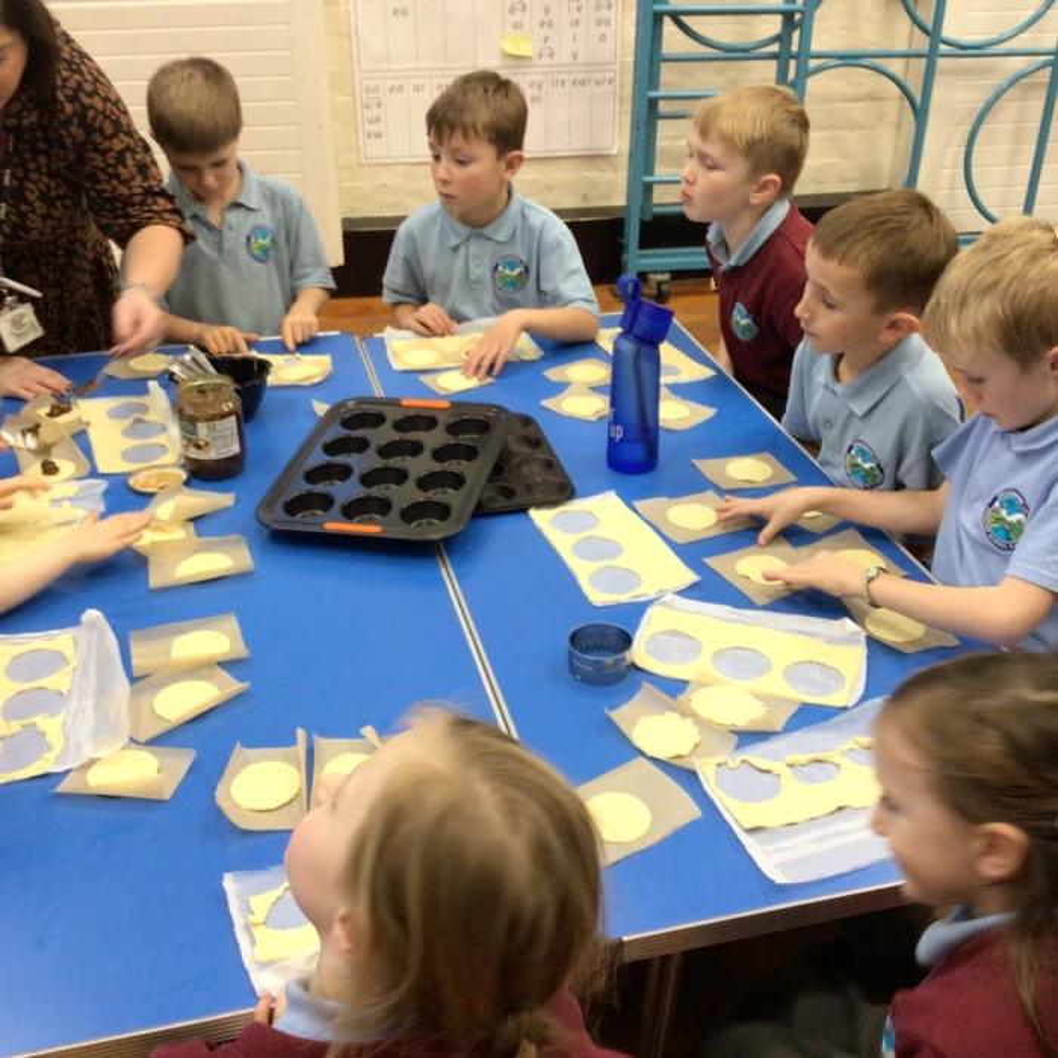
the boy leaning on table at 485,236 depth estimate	2.6 m
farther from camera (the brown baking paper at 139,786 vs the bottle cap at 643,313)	the bottle cap
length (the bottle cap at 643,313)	0.1 m
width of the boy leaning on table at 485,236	0.3 m
